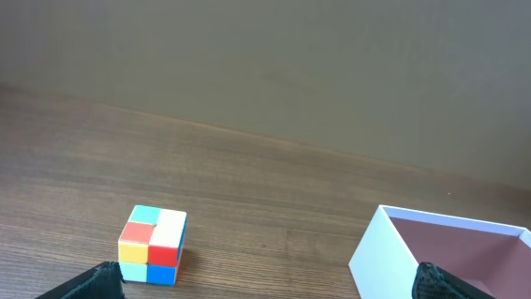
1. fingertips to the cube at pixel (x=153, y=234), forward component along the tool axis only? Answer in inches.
5.5 in
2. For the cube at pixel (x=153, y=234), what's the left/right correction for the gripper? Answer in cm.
10.0 cm left
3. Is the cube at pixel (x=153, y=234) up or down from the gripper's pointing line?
down
